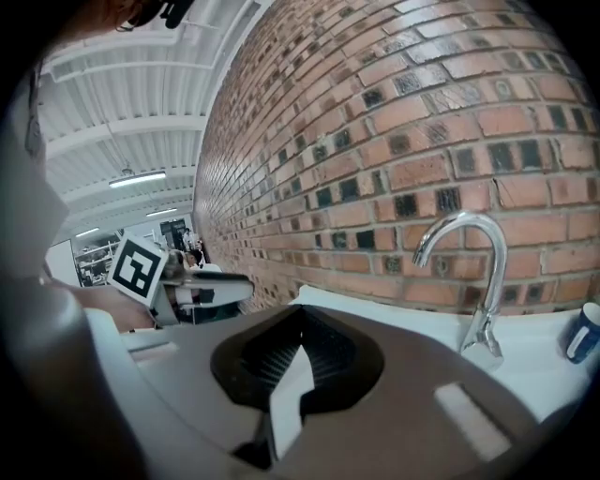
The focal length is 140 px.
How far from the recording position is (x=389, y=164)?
0.777ft

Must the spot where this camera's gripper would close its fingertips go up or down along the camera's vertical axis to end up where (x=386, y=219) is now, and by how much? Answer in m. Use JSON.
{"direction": "up", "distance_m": 0.088}

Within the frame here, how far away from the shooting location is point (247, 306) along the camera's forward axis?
1.34 metres

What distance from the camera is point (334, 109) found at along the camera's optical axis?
27.8 cm

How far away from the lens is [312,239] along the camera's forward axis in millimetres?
443

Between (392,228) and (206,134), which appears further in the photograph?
(206,134)

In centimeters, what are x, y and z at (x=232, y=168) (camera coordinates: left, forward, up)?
(43.9, 79.8, 43.6)

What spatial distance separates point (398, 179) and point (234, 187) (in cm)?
88.0

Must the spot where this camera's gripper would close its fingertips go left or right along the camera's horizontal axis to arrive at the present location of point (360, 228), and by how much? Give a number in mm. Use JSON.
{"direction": "right", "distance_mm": 145}

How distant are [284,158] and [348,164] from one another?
243mm

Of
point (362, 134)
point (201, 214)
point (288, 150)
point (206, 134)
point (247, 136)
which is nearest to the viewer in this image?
point (362, 134)

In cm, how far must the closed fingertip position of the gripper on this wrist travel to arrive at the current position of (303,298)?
41.8

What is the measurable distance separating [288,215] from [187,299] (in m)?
0.41

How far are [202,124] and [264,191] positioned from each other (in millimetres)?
2221

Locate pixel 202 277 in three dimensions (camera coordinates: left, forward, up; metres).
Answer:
(0.143, 0.174, -0.059)

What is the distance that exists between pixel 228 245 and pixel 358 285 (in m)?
1.26

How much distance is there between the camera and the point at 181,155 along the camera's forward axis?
2.25 m

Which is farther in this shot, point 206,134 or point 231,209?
point 206,134

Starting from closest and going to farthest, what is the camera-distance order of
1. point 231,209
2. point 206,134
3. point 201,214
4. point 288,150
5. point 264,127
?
point 288,150
point 264,127
point 231,209
point 206,134
point 201,214

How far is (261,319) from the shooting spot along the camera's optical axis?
0.08 metres

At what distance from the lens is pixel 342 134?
28.6cm

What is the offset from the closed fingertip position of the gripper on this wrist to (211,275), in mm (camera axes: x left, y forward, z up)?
(138, 93, -9)

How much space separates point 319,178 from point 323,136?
4.48 inches

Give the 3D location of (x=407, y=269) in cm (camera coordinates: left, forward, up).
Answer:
(-22.4, 25.7, -7.0)

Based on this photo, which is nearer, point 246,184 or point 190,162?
point 246,184

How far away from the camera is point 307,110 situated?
0.33 m

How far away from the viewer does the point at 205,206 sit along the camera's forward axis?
1.93 m
